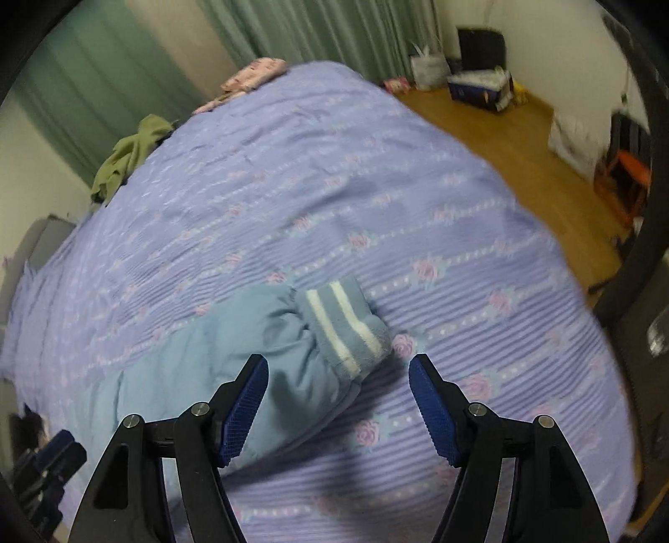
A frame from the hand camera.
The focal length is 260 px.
Check whether the distance from the camera to the surface at (264, 160) is below 600 millimetres.
(A) No
(B) Yes

(B)

Range to the surface at (537, 274)?
(A) 755 millimetres
(B) 367 millimetres
(C) 1556 millimetres
(D) 178 millimetres

(D)

Camera distance of the ribbed cuff at pixel (346, 329)?
(A) 142 millimetres
(B) 260 millimetres

(A)

Depth to the surface at (368, 246), please.
(A) 223 millimetres
(B) 466 millimetres

(A)

Camera-to-surface at (253, 112) range?
(A) 945 millimetres
(B) 519 millimetres
(C) 285 millimetres
(D) 156 millimetres

(B)

What's the distance from my viewpoint to the surface at (351, 387)?
(A) 77 millimetres
(B) 248 millimetres
(C) 444 millimetres
(D) 138 millimetres

(D)

Are the camera and the surface at (294, 166) more than 100 millimetres apart?
(A) No
(B) Yes

(B)

If I'm looking through this camera, how far away is the surface at (540, 169)?
(A) 804 millimetres
(B) 562 millimetres
(C) 393 millimetres
(D) 275 millimetres

(A)

